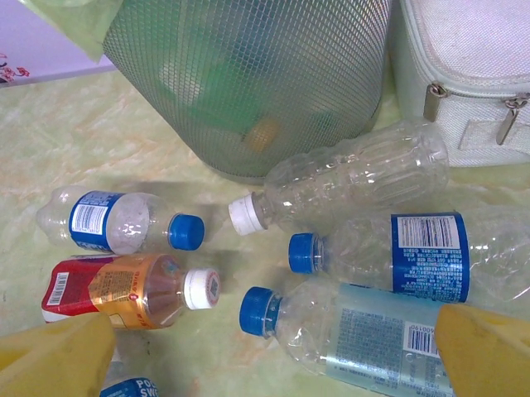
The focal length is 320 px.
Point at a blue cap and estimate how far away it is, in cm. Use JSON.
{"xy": [186, 227], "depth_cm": 26.4}
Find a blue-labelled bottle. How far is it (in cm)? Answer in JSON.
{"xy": [367, 338], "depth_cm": 17.5}
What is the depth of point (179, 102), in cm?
22.3
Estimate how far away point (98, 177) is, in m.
0.38
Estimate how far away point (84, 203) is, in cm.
28.3
